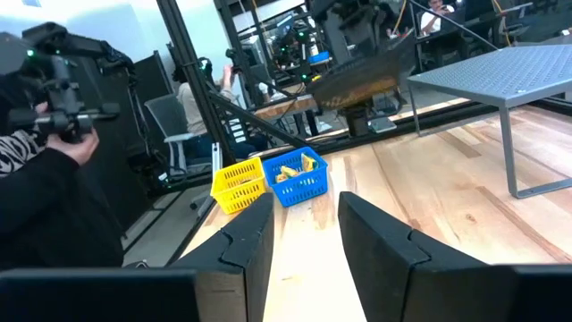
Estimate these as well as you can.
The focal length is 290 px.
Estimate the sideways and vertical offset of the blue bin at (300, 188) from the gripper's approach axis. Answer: Right by 0.017m, down by 0.184m
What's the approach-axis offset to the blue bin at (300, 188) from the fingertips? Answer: Approximately 0.390m
